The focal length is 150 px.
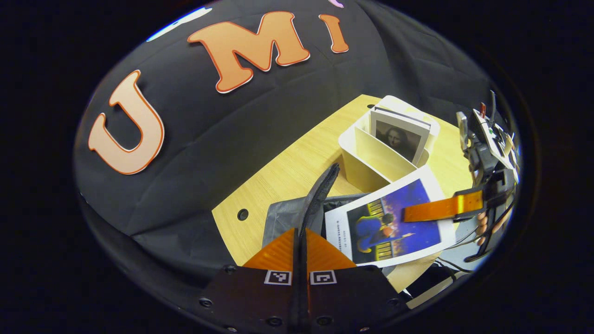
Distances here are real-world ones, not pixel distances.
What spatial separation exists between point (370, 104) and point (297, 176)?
675 mm

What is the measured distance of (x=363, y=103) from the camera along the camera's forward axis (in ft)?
2.48

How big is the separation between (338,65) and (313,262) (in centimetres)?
80.9

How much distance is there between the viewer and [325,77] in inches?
20.87

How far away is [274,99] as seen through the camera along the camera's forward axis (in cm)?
45.9

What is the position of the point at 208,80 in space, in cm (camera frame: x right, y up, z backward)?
(-22.8, 26.6, -27.0)

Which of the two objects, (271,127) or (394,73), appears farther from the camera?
(394,73)

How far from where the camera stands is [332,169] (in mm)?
174

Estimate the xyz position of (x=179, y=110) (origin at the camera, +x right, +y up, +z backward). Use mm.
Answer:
(-301, 175, -267)

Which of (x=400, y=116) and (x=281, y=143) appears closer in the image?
(x=400, y=116)

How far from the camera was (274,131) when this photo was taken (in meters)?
0.56

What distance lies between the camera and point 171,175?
1.140 feet

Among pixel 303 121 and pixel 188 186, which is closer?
pixel 188 186

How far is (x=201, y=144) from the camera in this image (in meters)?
0.38

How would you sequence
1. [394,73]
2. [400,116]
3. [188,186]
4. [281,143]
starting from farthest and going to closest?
[394,73] → [281,143] → [188,186] → [400,116]

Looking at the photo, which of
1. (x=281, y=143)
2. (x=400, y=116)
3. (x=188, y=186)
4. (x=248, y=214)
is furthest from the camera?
(x=281, y=143)

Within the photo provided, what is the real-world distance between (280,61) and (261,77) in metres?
0.10

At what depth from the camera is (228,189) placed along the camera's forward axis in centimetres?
57.6

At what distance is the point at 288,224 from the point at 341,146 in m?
0.29

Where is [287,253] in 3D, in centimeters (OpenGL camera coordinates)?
(-0.6, -6.9, -9.3)

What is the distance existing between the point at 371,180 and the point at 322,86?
504 mm

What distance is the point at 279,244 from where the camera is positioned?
0.10m

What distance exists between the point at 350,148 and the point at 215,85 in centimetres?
44.7
